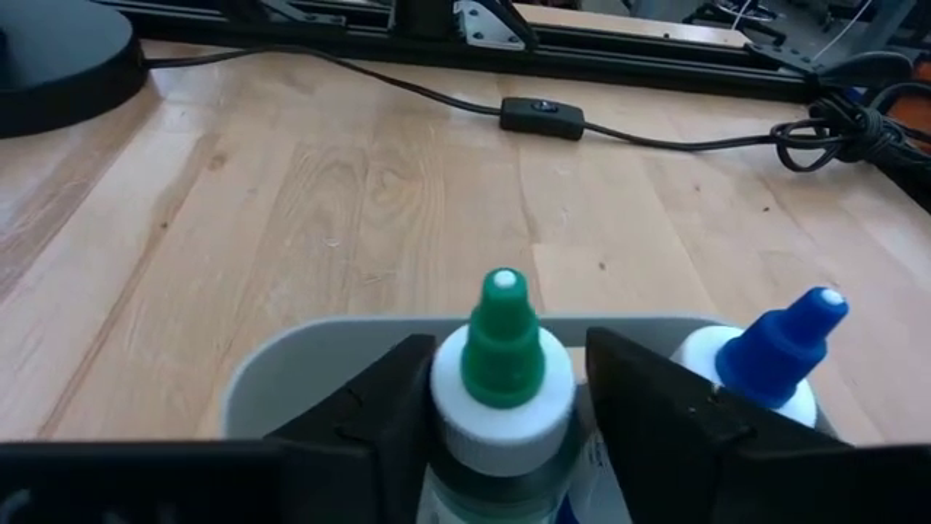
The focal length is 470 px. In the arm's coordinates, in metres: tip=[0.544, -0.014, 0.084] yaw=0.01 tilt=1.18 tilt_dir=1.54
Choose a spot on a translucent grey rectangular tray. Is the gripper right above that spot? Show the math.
Translucent grey rectangular tray: at (277, 382)
Where the gripper would land: (472, 492)
Offset right in the image ~ -0.054 m
Offset up in the image ~ -0.005 m (as if seen from straight overhead; perspective puts the point's pixel above the landing spot)
Image right, in the arm's axes = (cos(yaw), sin(yaw)) = (cos(0.01), sin(0.01)) = (1.000, 0.010)
Image up, in the arm's axes = (-sin(yaw), cos(yaw)) = (-0.010, 1.000)
Move = offset right * image right + offset up * image up = -0.054 * (1.000, 0.010) + (-0.005) * (-0.010, 1.000) = (-0.054, -0.006) m
Goal = tip + move = (0.544, -0.014) + (-0.054, -0.006) = (0.490, -0.020) m
Length of the move = sqrt((-0.054)**2 + (-0.006)**2) = 0.054 m
Lined up (within 0.02 m)? 0.054 >= 0.02, so no
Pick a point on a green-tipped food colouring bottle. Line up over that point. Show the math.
Green-tipped food colouring bottle: at (501, 382)
Where the gripper would land: (472, 492)
Offset right in the image ~ -0.006 m (as if seen from straight overhead; perspective puts the point's pixel right of the landing spot)
Offset up in the image ~ -0.022 m (as if seen from straight overhead; perspective puts the point's pixel above the landing spot)
Image right, in the arm's axes = (cos(yaw), sin(yaw)) = (cos(0.01), sin(0.01)) = (1.000, 0.010)
Image up, in the arm's axes = (-sin(yaw), cos(yaw)) = (-0.010, 1.000)
Move = offset right * image right + offset up * image up = -0.006 * (1.000, 0.010) + (-0.022) * (-0.010, 1.000) = (-0.006, -0.022) m
Goal = tip + move = (0.544, -0.014) + (-0.006, -0.022) = (0.538, -0.036) m
Length of the move = sqrt((-0.006)**2 + (-0.022)**2) = 0.023 m
Lined up before moving (within 0.02 m)? 0.023 >= 0.02, so no
